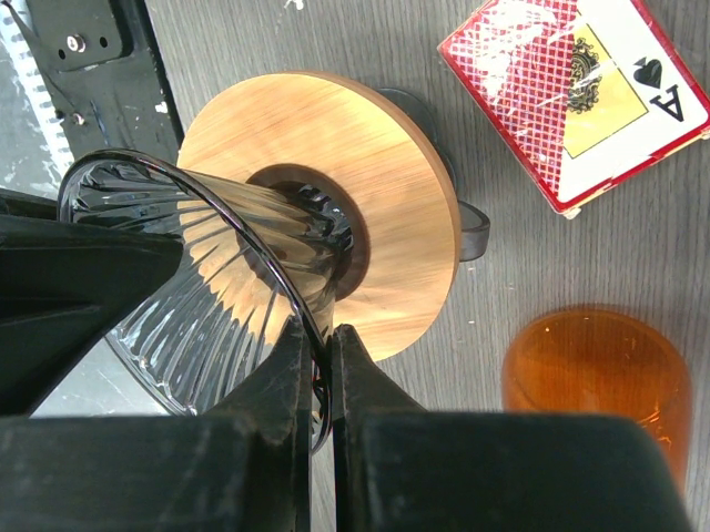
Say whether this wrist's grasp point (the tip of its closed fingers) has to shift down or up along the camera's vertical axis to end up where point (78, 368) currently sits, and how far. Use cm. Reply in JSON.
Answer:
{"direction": "down", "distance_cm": 8.7}

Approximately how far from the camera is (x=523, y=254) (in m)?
0.252

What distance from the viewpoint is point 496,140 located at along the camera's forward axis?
0.233 m

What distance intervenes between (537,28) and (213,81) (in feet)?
0.585

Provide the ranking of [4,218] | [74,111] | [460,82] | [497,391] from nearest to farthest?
[4,218] → [460,82] → [497,391] → [74,111]

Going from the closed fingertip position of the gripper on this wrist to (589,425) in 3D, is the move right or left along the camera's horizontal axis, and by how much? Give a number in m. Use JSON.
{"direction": "right", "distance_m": 0.026}

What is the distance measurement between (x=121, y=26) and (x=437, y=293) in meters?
0.250

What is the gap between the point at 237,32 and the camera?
259 millimetres

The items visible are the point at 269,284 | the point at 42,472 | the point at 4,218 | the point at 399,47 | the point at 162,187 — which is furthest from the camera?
the point at 399,47

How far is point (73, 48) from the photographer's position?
0.964ft

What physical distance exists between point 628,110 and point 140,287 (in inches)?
7.54

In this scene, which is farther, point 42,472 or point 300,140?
point 300,140

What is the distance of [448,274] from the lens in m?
0.167

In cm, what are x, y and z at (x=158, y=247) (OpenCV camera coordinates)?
(-6.5, -0.6, 15.5)

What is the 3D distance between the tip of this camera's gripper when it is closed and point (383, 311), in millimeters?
40

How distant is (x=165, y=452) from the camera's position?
0.032m

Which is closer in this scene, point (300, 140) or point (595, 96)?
point (300, 140)

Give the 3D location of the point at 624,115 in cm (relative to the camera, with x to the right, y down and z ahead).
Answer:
(10.4, -5.8, 19.0)

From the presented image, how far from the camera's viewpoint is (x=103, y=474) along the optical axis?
0.031 metres

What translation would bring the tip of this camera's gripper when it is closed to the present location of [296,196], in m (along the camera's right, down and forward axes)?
(-0.012, -0.045, 0.027)

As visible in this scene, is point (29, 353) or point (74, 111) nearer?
point (29, 353)

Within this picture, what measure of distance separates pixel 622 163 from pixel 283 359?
167mm

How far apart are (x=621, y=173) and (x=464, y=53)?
0.081 meters

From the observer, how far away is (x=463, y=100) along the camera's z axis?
0.756 ft

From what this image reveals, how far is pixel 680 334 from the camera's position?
23.9cm

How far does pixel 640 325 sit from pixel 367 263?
152mm

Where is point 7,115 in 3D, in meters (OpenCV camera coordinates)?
(-0.267, -0.115, 0.356)
